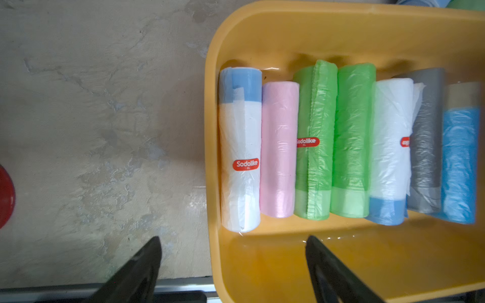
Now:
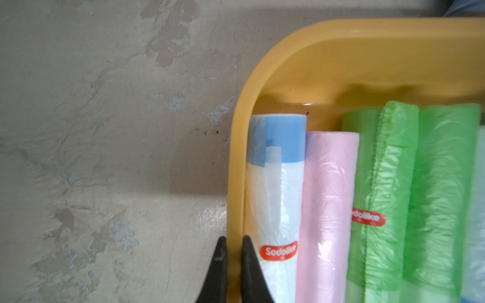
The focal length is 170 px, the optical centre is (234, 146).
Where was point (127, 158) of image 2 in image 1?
[165, 92]
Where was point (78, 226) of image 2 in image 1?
[120, 145]
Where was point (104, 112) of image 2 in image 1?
[149, 54]
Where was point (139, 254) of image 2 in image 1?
[169, 171]
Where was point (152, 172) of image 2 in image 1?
[184, 105]
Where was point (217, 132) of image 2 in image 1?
hidden
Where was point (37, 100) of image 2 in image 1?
[93, 38]
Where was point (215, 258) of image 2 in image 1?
on the gripper
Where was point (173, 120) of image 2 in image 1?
[203, 65]
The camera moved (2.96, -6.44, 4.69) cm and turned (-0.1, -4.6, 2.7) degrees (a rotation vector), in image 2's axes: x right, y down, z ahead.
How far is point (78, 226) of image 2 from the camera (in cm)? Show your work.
Same point in image 1: (120, 145)
Lens distortion: small, but non-square pixels can throw off triangulation
Depth by eye ≈ 15.5 cm
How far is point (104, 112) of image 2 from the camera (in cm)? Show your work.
Same point in image 1: (149, 54)
Lens distortion: small, but non-square pixels can throw off triangulation
Depth by eye ≈ 14.7 cm
